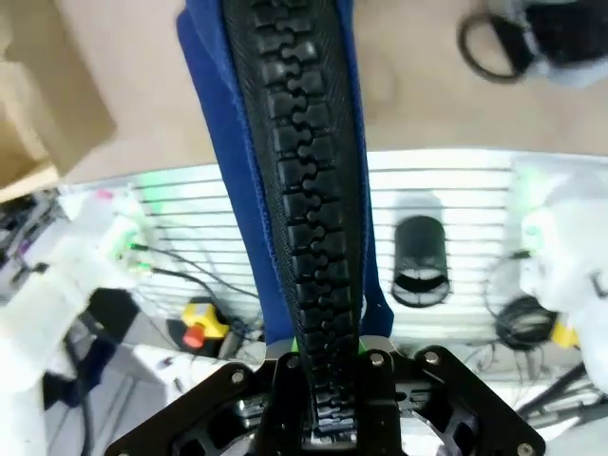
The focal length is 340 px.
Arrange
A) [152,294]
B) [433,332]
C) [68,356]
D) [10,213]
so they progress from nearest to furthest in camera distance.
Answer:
[433,332] < [152,294] < [10,213] < [68,356]

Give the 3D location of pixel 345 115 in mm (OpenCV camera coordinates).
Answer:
(9, -25, 69)

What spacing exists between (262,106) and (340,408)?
3.71 inches

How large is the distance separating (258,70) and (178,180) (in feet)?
1.622

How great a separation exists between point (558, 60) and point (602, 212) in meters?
0.307

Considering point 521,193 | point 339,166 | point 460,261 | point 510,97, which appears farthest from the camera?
point 460,261

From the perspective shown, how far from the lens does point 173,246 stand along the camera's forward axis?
63.3 centimetres

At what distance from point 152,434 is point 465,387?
0.095 metres

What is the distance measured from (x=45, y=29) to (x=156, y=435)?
0.312 m

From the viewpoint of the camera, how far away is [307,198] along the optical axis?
76 millimetres

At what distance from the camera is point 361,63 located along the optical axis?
8.49 inches

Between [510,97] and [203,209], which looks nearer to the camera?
[510,97]

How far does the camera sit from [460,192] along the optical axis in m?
0.430

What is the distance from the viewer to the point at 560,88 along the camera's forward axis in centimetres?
18.7

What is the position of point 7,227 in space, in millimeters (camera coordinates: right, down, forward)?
(-1870, -48, 1612)

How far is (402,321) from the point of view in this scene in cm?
63.4

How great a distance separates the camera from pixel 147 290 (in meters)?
0.755

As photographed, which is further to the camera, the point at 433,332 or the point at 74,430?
the point at 74,430

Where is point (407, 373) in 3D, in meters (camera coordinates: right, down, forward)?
(0.035, 0.047, 0.108)

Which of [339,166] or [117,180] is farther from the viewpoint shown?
[117,180]

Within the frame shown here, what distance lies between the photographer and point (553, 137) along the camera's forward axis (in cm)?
21.3

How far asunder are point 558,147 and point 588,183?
9.88 inches

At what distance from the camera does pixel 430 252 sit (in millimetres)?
425
